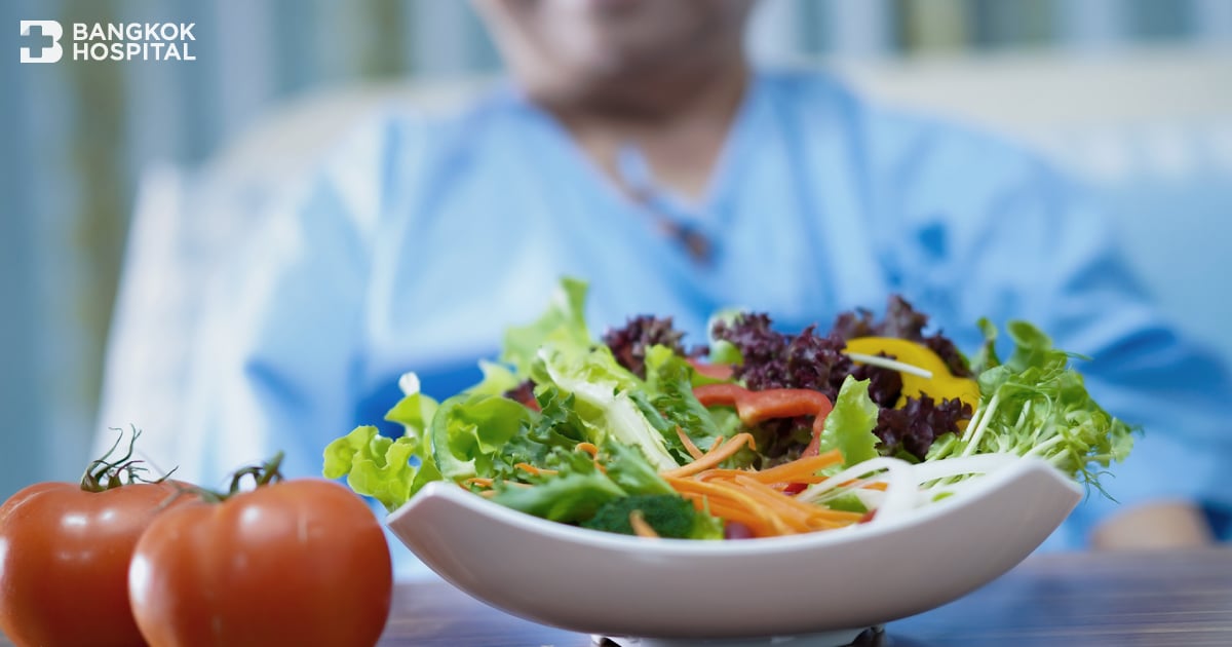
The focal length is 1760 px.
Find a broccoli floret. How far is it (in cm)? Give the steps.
Location: (657, 517)
Edge pixels: (583, 522), (722, 523)
Size in pixels = sqrt((722 - 583)**2 + (523 - 522)**2) = 139 px
True size ~ 4.0 cm
Depth = focal length * true size / size in pixels = 1760 * 4.0 / 139 = 50.6 cm
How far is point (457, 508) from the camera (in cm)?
48.8
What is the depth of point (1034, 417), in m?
0.582
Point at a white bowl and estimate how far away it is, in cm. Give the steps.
Location: (738, 567)
Edge pixels: (437, 572), (1068, 512)
Size in pixels = sqrt((1068 - 437)**2 + (572 - 512)**2) = 634 px
True size ~ 17.7 cm
Depth = focal length * true size / size in pixels = 1760 * 17.7 / 634 = 49.1 cm
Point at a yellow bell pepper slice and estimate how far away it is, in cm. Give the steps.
Location: (919, 362)
Edge pixels: (850, 339), (978, 401)
Size in pixels = sqrt((978 - 850)**2 + (401 - 339)**2) = 142 px
True size ~ 5.3 cm
Depth = focal length * true size / size in pixels = 1760 * 5.3 / 142 = 65.7 cm
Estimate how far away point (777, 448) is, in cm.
61.5
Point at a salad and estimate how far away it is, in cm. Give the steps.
Location: (737, 420)
Edge pixels: (331, 445), (1119, 420)
Size in pixels = sqrt((1119 - 331)**2 + (445 - 420)**2) = 788 px
True size ~ 26.6 cm
Depth = focal length * true size / size in pixels = 1760 * 26.6 / 788 = 59.4 cm
